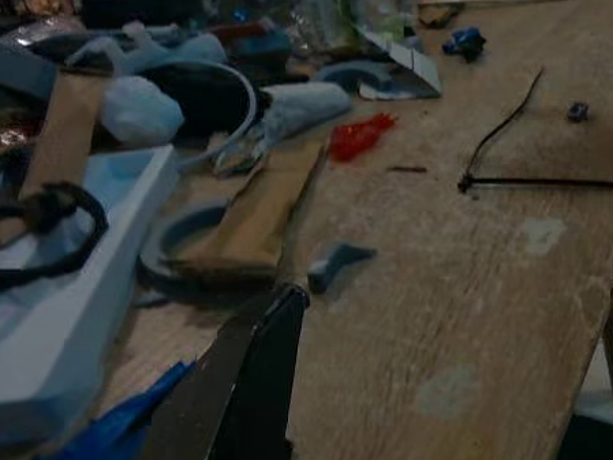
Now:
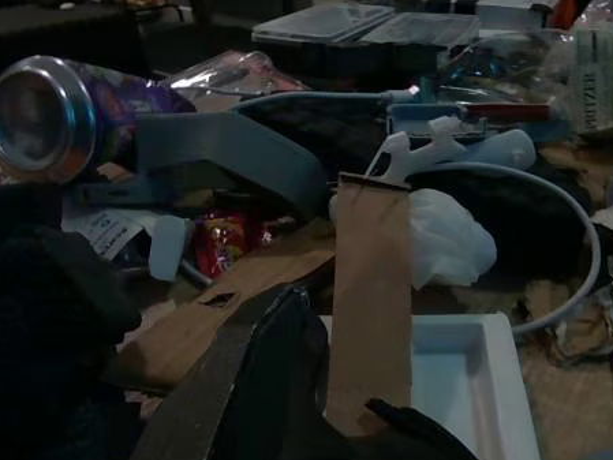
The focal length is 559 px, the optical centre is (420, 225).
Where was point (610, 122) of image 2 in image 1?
[338, 38]
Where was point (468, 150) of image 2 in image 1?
[171, 51]
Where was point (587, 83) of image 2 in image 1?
[314, 10]
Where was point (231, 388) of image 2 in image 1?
on the gripper
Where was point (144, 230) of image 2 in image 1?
out of view
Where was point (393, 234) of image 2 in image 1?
[91, 100]
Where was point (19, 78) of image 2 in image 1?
out of view
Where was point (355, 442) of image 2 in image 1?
[24, 200]
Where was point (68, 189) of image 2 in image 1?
out of view
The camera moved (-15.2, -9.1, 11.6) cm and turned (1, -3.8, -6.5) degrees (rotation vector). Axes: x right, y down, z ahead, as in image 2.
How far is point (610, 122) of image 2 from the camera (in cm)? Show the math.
Same point in image 1: (338, 38)
Lens distortion: small
Without the rotation = (338, 38) rotated by (-1, 3.8, 6.5) degrees = (397, 44)
Shift in x = 397 - 610 = -213 px
Pixels from centre = 397 - 420 = -23 px
Depth = (focal length · move right - pixels from centre · move ahead) / shift = (559 · (-15.2) - (-23) · 11.6) / (-213) = (-8496.8 - (-266.8)) / (-213) = -8230 / (-213) = 38.6 cm
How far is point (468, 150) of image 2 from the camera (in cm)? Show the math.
Same point in image 1: (171, 51)
Lens distortion: small
Without the rotation = (171, 51) rotated by (-1, 3.8, 6.5) degrees = (235, 42)
Shift in x = 235 - 468 = -233 px
Pixels from centre = 235 - 420 = -185 px
Depth = (focal length · move right - pixels from centre · move ahead) / shift = (559 · (-15.2) - (-185) · 11.6) / (-233) = (-8496.8 - (-2146)) / (-233) = -6350.8 / (-233) = 27.3 cm
